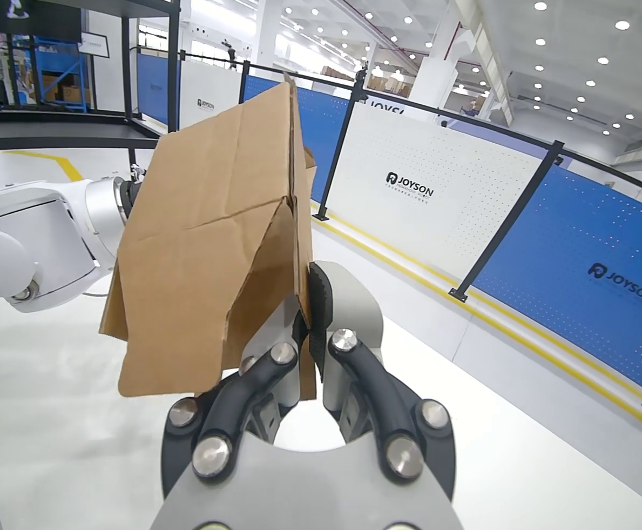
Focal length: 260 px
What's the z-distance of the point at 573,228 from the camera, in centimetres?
152.0 centimetres
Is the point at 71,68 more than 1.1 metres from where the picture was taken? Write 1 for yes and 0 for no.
1
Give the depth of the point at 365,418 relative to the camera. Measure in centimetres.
7.4 centimetres
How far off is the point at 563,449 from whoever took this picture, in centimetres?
39.8 centimetres
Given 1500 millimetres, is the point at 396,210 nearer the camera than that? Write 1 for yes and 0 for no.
0
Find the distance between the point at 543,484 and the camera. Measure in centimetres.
34.3 centimetres
